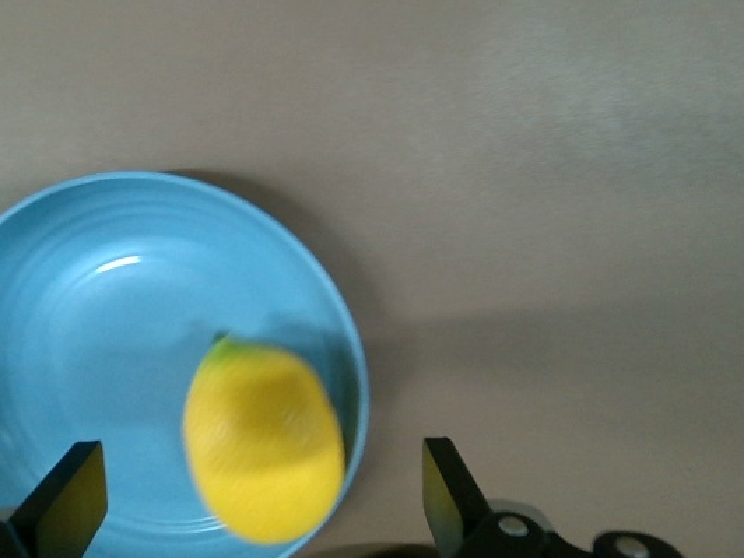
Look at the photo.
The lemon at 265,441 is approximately 62 millimeters in width.
